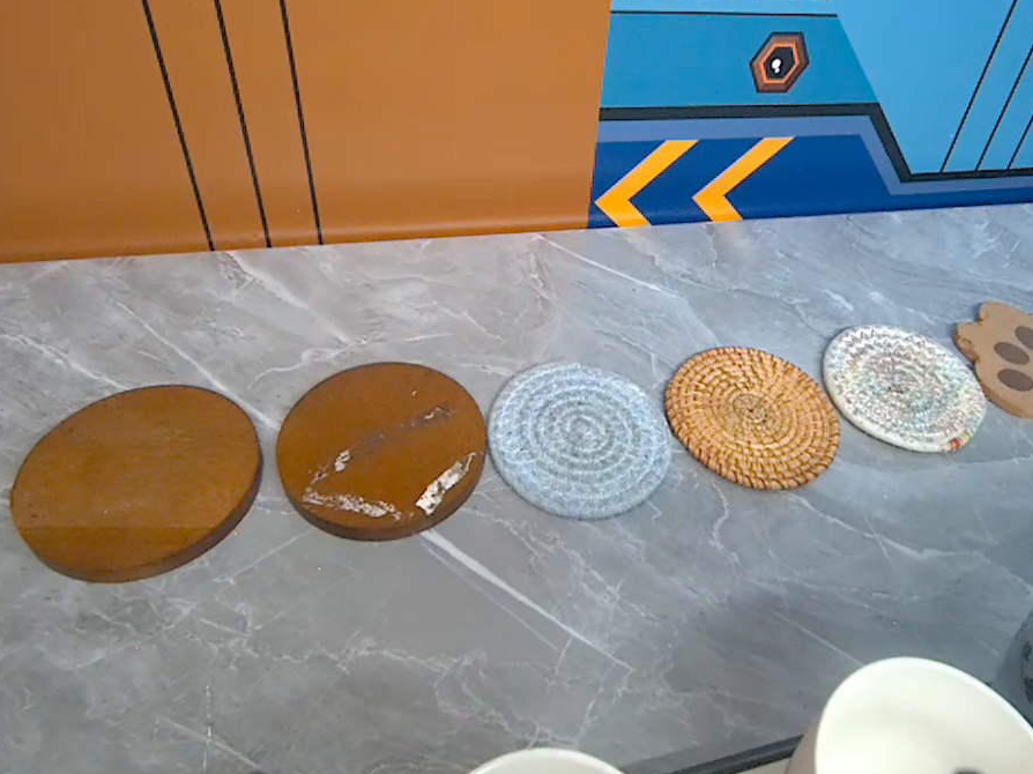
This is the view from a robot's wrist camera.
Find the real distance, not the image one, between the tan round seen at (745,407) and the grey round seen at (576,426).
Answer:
approximately 4.2 inches
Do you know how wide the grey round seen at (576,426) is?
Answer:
approximately 4.1 inches
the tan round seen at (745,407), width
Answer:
approximately 4.2 inches
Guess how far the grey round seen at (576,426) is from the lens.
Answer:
approximately 17.7 inches
